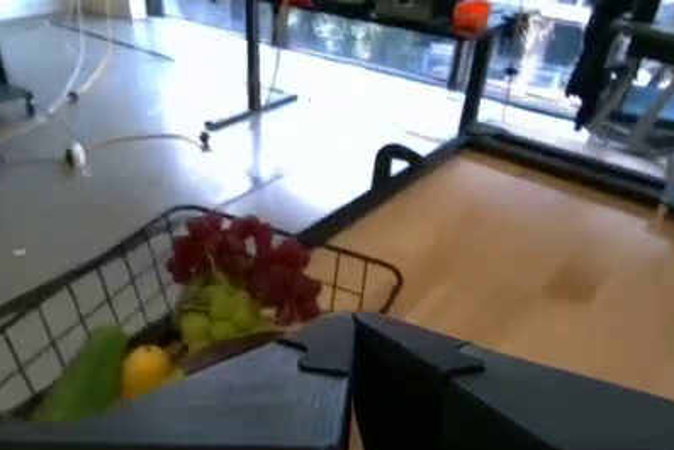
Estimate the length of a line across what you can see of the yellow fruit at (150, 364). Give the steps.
True span: about 3.6 cm
Edge pixels: (123, 379), (168, 356)
Span in the image = sqrt((168 - 123)^2 + (379 - 356)^2) = 51 px
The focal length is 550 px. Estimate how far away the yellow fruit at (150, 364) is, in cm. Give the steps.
Depth = focal length * true span / span in the image = 550 * 3.6 / 51 = 38.8 cm
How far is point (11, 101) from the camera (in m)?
3.266
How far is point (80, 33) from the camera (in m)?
4.584
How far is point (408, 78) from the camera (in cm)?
375.8
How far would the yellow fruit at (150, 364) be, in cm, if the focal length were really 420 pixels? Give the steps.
Depth = focal length * true span / span in the image = 420 * 3.6 / 51 = 29.6 cm
